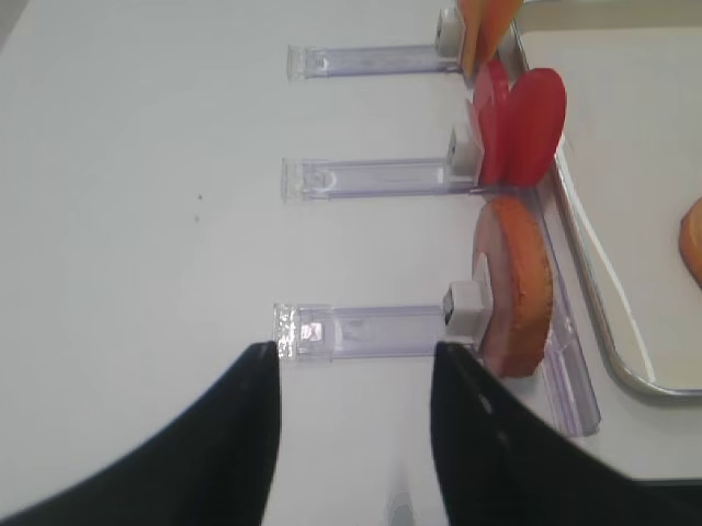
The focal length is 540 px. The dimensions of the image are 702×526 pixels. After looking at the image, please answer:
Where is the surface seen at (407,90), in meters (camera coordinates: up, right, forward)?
(0.128, 0.048, 0.466)

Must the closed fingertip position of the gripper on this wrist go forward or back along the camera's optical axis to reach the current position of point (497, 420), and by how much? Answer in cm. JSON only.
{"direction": "back", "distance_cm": 3.8}

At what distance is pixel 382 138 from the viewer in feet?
1.427

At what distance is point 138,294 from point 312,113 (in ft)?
0.666

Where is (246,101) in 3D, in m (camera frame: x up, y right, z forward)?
(0.119, -0.092, 0.466)

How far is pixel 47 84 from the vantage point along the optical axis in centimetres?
48.8

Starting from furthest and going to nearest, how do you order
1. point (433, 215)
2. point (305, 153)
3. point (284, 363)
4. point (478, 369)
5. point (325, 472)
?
point (305, 153)
point (433, 215)
point (284, 363)
point (325, 472)
point (478, 369)

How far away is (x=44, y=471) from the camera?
0.969 feet

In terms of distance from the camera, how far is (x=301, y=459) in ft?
0.974

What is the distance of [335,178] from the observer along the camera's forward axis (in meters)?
0.413

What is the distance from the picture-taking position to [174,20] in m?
0.536

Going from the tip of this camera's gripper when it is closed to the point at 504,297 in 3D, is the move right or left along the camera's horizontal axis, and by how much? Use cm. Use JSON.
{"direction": "right", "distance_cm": 7.4}

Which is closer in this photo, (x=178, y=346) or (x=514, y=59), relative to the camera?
(x=178, y=346)

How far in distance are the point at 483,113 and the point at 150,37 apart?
338mm

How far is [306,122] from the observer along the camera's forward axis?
449 mm

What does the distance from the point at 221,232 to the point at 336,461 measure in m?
0.177

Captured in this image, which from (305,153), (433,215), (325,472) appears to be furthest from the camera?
(305,153)

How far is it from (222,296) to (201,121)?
173 millimetres

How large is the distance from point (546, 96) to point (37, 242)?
361mm

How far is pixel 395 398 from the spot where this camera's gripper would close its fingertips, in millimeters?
206

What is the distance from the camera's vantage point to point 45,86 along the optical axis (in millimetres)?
487

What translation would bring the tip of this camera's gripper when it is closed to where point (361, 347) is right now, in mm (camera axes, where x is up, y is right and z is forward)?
(-40, 5, 211)

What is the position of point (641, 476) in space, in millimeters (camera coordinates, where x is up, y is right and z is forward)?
(-128, 156, 292)

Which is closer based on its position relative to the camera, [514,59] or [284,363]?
[284,363]

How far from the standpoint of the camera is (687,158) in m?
0.411

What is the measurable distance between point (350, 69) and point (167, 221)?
0.701 feet

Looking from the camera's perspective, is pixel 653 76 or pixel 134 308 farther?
pixel 653 76
